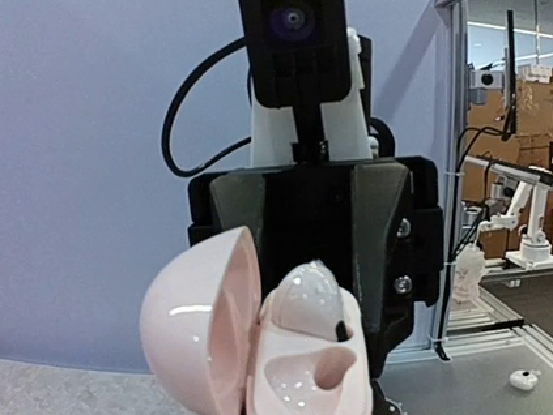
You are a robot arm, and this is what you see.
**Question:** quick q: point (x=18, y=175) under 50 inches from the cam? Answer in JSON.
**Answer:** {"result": true}

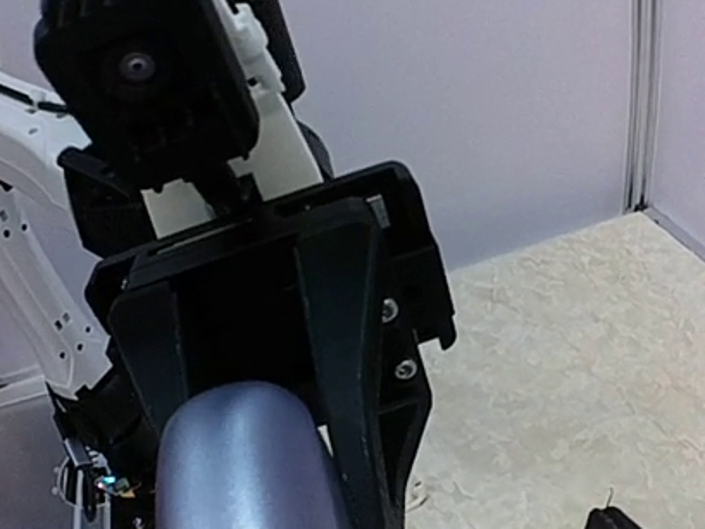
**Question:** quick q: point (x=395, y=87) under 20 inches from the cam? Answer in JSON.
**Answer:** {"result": false}

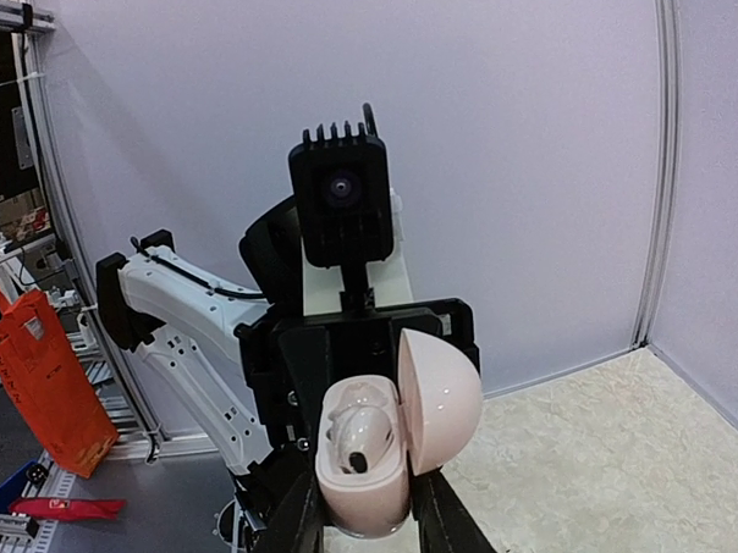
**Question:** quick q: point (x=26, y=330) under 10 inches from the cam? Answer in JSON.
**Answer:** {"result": false}

